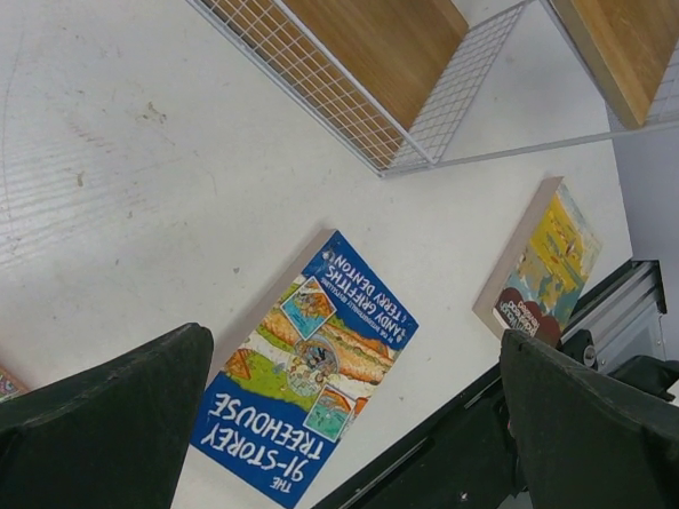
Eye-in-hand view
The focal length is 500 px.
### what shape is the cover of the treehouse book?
it's rectangular.

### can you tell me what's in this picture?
a scuffed white surface with a couple of colorful paperback books lying on it, a white wire rack with wooden panels at the top, and two dark gripper fingers at the bottom.

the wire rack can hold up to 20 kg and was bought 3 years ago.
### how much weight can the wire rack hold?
it can hold up to 20 kg.

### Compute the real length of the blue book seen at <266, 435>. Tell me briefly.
It's about 19.5 cm long.

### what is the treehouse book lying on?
a scuffed white surface

